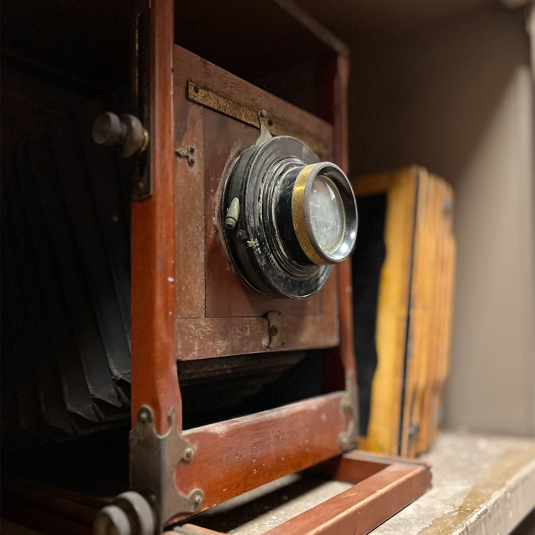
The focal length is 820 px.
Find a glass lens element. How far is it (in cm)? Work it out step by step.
Location: (326, 213)
Endpoints: (322, 174), (330, 252)
Span in the image = √((330 - 322)² + (252 - 174)²) = 78 px
Real span ≈ 4.6 cm
Depth = focal length × real span / span in the image = 820 × 4.6 / 78 = 48.4 cm
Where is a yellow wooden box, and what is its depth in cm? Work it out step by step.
Location: (405, 307)
Endpoints: (401, 453), (407, 168)
Span in the image = √((407 - 401)² + (453 - 168)²) = 285 px
Real span ≈ 21.8 cm
Depth = focal length × real span / span in the image = 820 × 21.8 / 285 = 62.7 cm
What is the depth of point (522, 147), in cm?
70.3
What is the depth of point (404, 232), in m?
0.626
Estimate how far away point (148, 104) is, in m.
0.422
